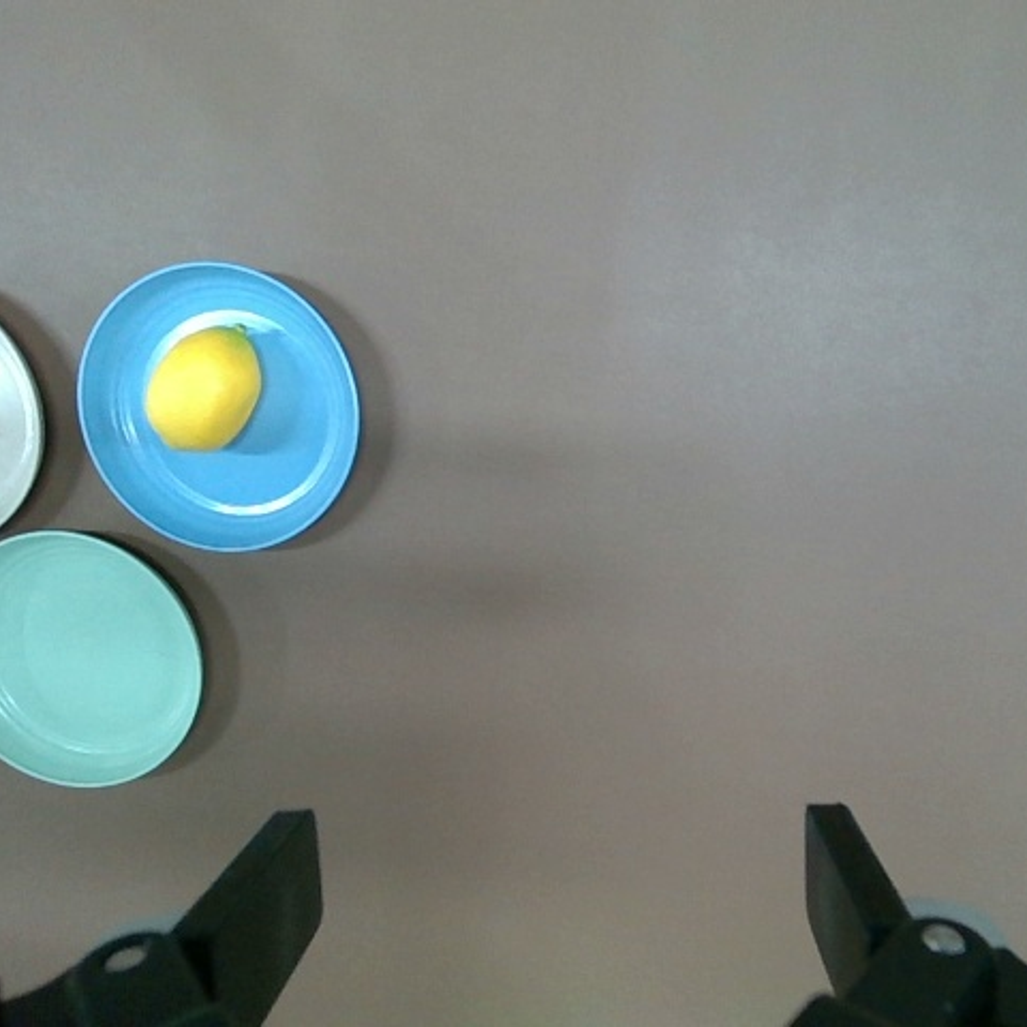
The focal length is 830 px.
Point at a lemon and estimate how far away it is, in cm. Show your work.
Position in the image: (208, 379)
Edges: (203, 330), (203, 450)
Size in pixels = 450 - 330 = 120 px
Physical size ≈ 7.8 cm
Depth = focal length * physical size / size in pixels = 830 * 7.8 / 120 = 54.0 cm
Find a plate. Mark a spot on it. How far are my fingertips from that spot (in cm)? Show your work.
Where the fingertips would meet: at (564, 818), depth ≈ 16.4 cm
Plate: at (251, 493), depth ≈ 59.7 cm
Forward = object depth - fingertip depth = 59.7 - 16.4 = 43.3 cm
Right of the fingertips ≈ -25.5 cm
Down from the fingertips ≈ -7.7 cm
Distance = sqrt(forward^2 + right^2 + down^2) = sqrt(43.3^2 + (-25.5)^2 + (-7.7)^2) = 50.8 cm
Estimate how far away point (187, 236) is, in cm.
57.8
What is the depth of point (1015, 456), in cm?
56.6
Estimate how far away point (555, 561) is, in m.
0.600
